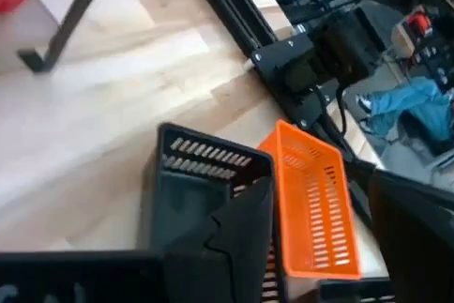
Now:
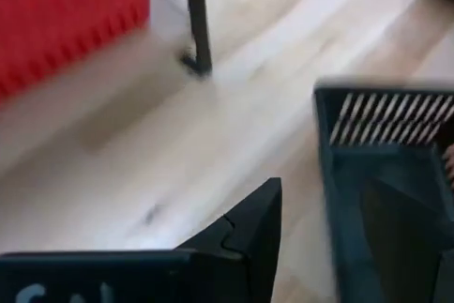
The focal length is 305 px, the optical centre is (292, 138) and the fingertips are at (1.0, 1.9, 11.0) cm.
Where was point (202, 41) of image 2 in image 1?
[58, 46]
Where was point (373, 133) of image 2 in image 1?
[190, 166]
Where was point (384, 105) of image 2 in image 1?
[202, 149]
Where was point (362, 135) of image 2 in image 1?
[182, 165]
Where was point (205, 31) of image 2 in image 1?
[66, 39]
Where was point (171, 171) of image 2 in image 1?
out of view
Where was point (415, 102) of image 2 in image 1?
[223, 152]
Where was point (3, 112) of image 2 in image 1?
out of view
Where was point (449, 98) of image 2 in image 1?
[245, 154]
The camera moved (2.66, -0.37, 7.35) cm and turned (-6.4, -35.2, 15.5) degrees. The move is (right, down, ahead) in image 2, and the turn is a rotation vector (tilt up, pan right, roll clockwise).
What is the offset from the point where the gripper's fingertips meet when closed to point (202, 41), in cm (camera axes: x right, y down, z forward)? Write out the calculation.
Same point in image 1: (58, 46)
Lens distortion: small
Corrected for the turn = (58, 46) rotated by (6.4, 35.2, -15.5) degrees = (260, 64)
Parallax in x = 260 − 202 = 58 px
Pixels from centre = 260 − 292 = -32 px
Depth = (focal length × move right − pixels from centre × move ahead) / parallax = (305 × 2.66 − (-32) × 7.35) / 58 = (811.3 − (-235.2)) / 58 = 1046.5 / 58 = 18.0 cm
Right of the camera = (x − centre x) × depth / focal length = (202 − 292) × 18.0 / 305 = -5.3 cm
Down from the camera = (y − centre y) × depth / focal length = (41 − 138) × 18.0 / 305 = -5.7 cm
From the fingertips = (right, down, depth) − fingertips = (-5.3, -5.7, 18.0) − (1.0, 1.9, 11.0) = (-6.3, -7.6, 7.0) cm
Would closing now pinch that exact spot? no
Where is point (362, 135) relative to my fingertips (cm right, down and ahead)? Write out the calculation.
Same point in image 1: (182, 165)
Lens distortion: small, but the shift is too small to rely on once the turn is undone
Depth ≈ 19.3 cm
Right of the camera = (x − centre x) × depth / focal length = (362 − 292) × 19.3 / 305 = 4.4 cm
Down from the camera = (y − centre y) × depth / focal length = (135 − 138) × 19.3 / 305 = -0.2 cm
From the fingertips = (right, down, depth) − fingertips = (4.4, -0.2, 19.3) − (1.0, 1.9, 11.0) = (3.4, -2.1, 8.3) cm
Would closing now pinch that exact spot? no
